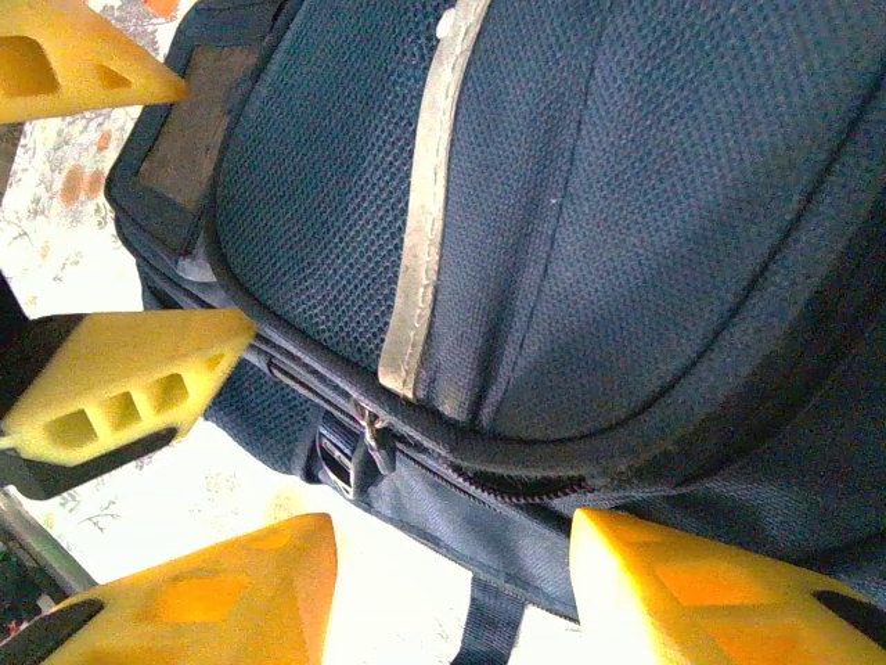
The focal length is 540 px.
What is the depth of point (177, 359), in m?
0.143
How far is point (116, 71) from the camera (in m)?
0.115
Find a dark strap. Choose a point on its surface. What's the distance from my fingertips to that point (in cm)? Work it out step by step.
Where the fingertips would meet: pixel (453, 538), depth ~ 9.3 cm
Dark strap: pixel (493, 613), depth ~ 22.5 cm
Forward = object depth - fingertip depth = 22.5 - 9.3 = 13.2 cm
Right of the fingertips ~ 1.8 cm
Down from the fingertips ~ 8.2 cm
Distance = sqrt(forward**2 + right**2 + down**2) = sqrt(13.2**2 + 1.8**2 + 8.2**2) = 15.6 cm
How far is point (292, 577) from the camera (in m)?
0.070
